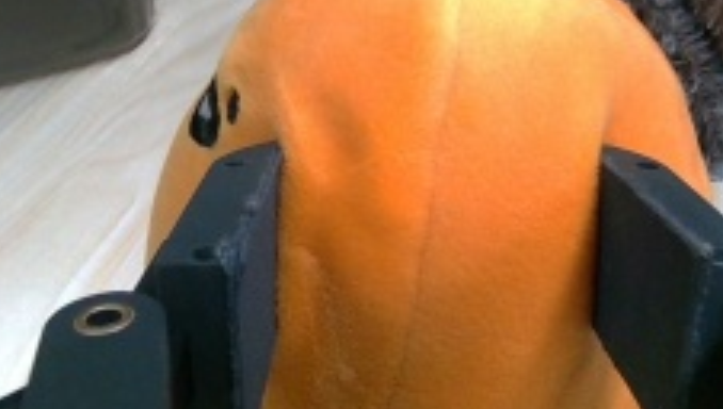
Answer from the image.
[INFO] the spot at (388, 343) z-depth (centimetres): 8.3
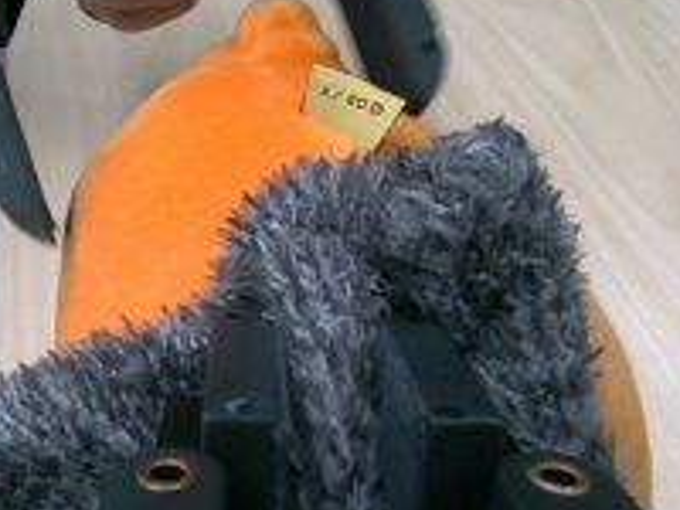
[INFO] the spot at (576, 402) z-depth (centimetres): 9.9
